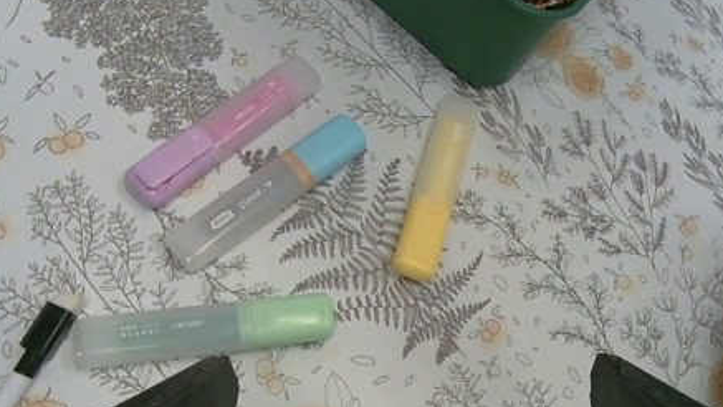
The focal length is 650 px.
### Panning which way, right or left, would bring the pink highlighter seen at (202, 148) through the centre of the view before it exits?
left

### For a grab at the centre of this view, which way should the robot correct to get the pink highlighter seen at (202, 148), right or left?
left

